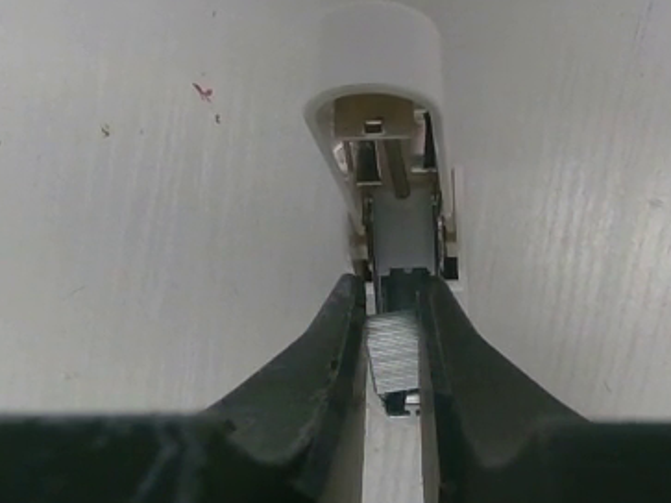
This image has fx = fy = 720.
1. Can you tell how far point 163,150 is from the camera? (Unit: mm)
Approx. 185 mm.
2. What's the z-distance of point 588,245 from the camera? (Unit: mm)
Approx. 172 mm.
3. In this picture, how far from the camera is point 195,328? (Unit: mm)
Approx. 193 mm.
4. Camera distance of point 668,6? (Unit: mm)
Approx. 158 mm.
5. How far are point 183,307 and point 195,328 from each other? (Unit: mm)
Approx. 6 mm.
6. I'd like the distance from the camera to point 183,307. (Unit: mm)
Approx. 193 mm.
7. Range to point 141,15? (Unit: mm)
Approx. 180 mm.
